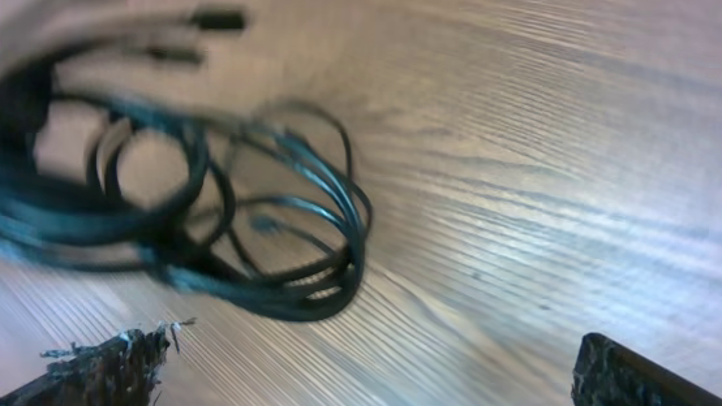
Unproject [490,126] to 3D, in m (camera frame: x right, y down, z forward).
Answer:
(0.100, -0.059, 0.321)

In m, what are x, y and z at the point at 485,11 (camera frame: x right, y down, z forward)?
(0.104, -0.160, 0.346)

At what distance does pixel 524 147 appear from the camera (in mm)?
307

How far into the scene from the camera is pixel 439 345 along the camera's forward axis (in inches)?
11.72

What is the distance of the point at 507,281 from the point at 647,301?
0.083 m

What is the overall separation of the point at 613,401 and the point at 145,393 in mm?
94

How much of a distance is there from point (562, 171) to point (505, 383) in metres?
0.150

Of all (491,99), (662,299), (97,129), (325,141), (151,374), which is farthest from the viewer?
(97,129)

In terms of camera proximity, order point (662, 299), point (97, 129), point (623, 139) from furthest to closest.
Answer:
point (97, 129), point (623, 139), point (662, 299)

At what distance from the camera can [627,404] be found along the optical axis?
0.250ft

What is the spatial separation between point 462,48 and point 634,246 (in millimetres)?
198

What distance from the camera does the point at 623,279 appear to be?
0.864ft

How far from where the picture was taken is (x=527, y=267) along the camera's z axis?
28.7cm

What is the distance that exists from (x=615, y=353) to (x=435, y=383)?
0.765ft

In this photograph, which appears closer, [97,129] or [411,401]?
[411,401]

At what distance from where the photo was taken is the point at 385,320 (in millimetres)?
317

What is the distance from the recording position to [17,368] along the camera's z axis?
1.529 feet

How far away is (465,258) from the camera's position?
1.001ft

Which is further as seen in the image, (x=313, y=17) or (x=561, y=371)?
(x=313, y=17)

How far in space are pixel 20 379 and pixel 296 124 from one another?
40.7 cm

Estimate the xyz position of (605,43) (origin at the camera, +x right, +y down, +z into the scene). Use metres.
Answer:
(0.179, -0.117, 0.302)

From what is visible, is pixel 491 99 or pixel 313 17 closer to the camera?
pixel 491 99

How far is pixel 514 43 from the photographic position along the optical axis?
0.330 m
